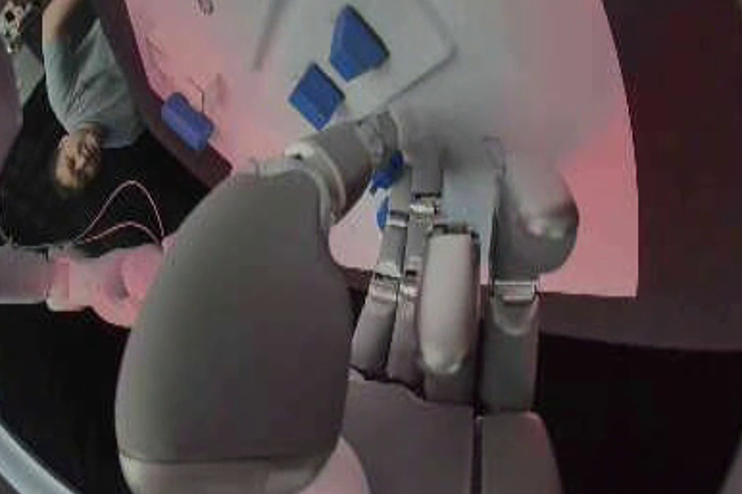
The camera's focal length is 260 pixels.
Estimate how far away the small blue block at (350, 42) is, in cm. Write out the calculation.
True span ~ 1.8 cm
Edges: (337, 22), (368, 68)
Span in the image = sqrt((368 - 337)**2 + (68 - 22)**2) = 55 px
Depth = focal length * true span / span in the image = 260 * 1.8 / 55 = 8.5 cm
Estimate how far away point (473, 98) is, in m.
0.10
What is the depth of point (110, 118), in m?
0.85
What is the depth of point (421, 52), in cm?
8.5
